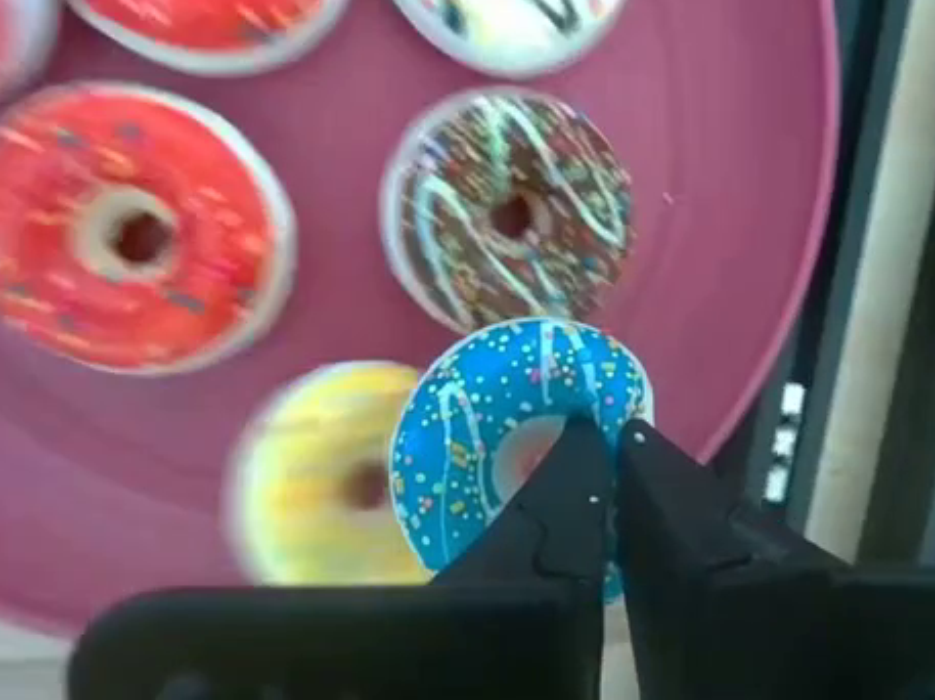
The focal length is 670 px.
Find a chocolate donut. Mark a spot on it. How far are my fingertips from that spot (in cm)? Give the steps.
Where the fingertips would meet: pixel (610, 451), depth ≈ 10.9 cm
Chocolate donut: pixel (504, 195), depth ≈ 12.8 cm
Forward = object depth − fingertip depth = 12.8 − 10.9 = 1.9 cm
Right of the fingertips ≈ -1.8 cm
Down from the fingertips ≈ -4.6 cm
Total distance = √(forward² + right² + down²) = √(1.9² + (-1.8)² + (-4.6)²) = 5.3 cm
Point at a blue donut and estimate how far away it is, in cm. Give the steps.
Pixel: (537, 369)
Edge pixels: (394, 493), (618, 343)
Span in pixels = √((618 − 394)² + (493 − 343)²) = 270 px
True span ≈ 4.3 cm
Depth = focal length × true span ÷ span in pixels = 670 × 4.3 ÷ 270 = 10.7 cm
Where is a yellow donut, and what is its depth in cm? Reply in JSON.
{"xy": [318, 535], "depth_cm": 12.4}
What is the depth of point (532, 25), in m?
0.123
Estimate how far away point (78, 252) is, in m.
0.113
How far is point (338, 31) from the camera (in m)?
0.126
